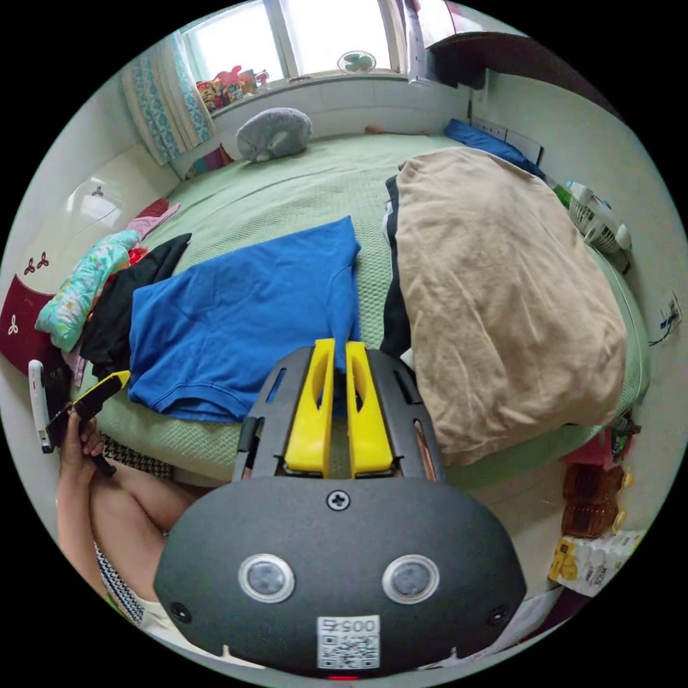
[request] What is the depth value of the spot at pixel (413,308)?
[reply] 152 millimeters
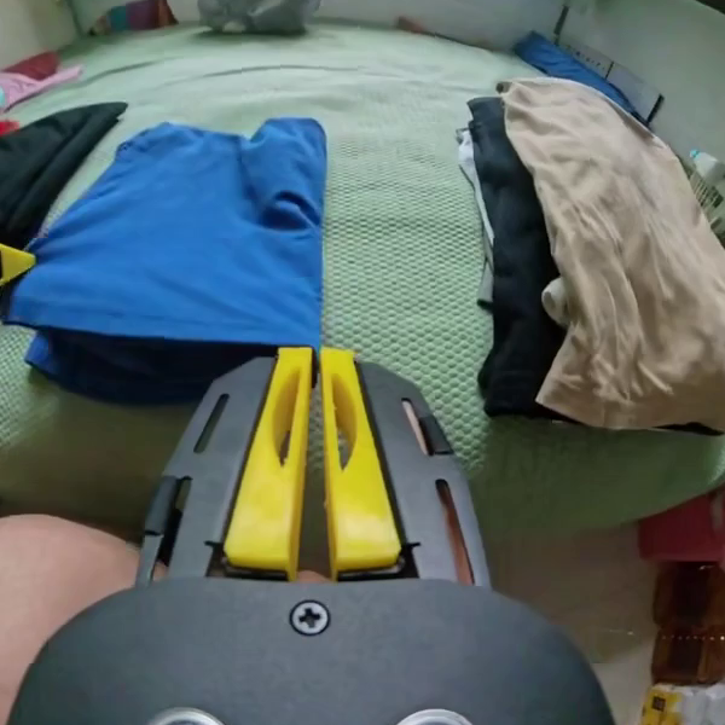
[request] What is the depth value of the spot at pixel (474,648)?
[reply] 42 millimeters
